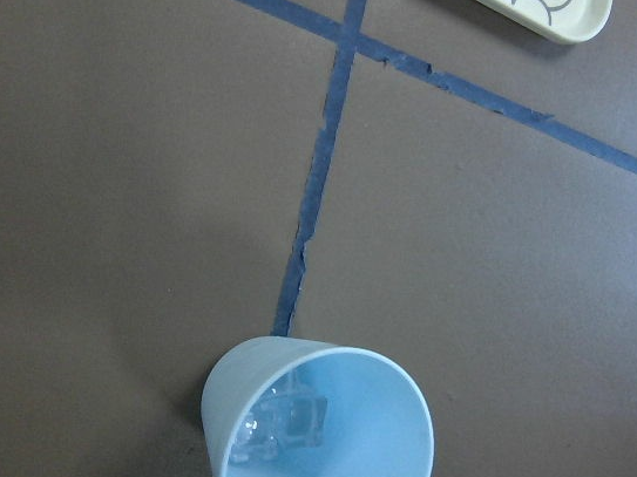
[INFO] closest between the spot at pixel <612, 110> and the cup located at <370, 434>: The cup located at <370, 434>.
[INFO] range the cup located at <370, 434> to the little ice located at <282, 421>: 49 mm.
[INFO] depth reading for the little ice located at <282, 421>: 246 mm.
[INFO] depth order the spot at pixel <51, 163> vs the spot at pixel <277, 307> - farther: The spot at pixel <277, 307>.
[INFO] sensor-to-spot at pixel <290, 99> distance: 257 mm.
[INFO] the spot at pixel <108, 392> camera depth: 227 mm.
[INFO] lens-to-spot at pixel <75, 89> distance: 222 mm.
